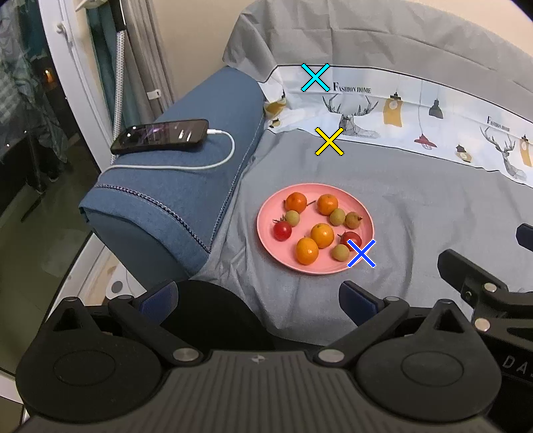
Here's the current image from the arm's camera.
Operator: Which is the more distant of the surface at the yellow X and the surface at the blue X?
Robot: surface at the yellow X
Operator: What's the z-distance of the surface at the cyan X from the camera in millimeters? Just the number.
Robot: 663
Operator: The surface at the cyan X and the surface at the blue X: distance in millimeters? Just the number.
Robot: 579
